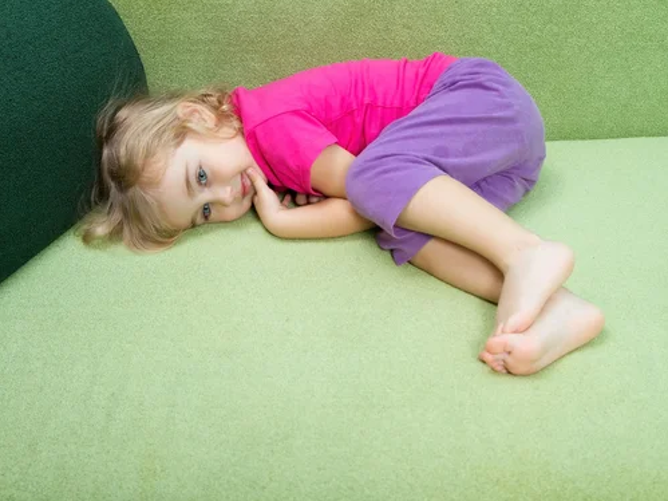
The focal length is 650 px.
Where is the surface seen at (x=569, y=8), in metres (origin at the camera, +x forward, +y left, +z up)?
(1.26, -0.46, 0.47)

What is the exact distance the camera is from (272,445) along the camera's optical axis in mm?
778

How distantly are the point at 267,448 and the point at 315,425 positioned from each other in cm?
6

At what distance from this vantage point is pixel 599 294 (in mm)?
929

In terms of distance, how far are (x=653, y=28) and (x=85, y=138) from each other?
1.10 metres

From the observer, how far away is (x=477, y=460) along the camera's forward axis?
2.43 feet

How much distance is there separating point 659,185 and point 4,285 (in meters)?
1.13

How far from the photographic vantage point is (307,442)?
78cm

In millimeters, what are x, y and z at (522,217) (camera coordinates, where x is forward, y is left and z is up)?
(1118, -325, 57)

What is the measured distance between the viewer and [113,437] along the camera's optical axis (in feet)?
2.65

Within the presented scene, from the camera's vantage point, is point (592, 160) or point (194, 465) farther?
point (592, 160)

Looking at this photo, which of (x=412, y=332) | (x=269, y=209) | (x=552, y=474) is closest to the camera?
(x=552, y=474)

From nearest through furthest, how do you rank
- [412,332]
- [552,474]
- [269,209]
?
[552,474]
[412,332]
[269,209]

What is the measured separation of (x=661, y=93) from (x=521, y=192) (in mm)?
460

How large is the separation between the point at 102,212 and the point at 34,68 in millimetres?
268

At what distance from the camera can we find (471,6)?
127cm

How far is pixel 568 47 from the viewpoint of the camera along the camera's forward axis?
1.29 metres

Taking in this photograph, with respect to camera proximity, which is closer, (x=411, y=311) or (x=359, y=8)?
(x=411, y=311)

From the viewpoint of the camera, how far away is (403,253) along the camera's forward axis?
1.02m

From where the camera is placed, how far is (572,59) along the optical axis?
51.3 inches

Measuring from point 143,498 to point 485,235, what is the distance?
1.83 ft

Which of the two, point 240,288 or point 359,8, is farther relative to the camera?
point 359,8

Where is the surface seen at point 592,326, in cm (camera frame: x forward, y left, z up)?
(83, -33, -10)
